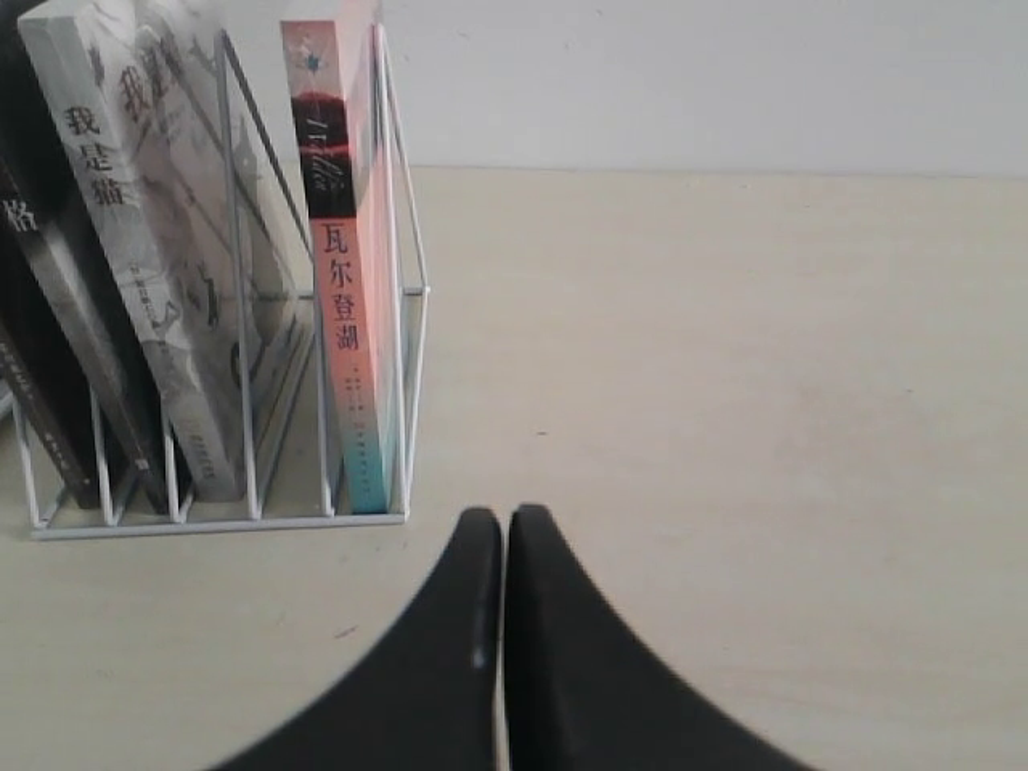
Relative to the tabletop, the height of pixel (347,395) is 6.9 centimetres.
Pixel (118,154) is 16.7 centimetres above the tabletop.
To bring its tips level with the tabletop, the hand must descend 17.4 centimetres.
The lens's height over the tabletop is 27.2 centimetres.
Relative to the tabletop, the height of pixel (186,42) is 18.1 centimetres.
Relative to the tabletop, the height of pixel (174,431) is 4.3 centimetres.
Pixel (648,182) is 0.0 centimetres above the tabletop.
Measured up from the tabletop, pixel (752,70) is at 8.3 centimetres.
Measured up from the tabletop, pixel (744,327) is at 0.0 centimetres.
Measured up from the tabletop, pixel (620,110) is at 5.0 centimetres.
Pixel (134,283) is 11.8 centimetres above the tabletop.
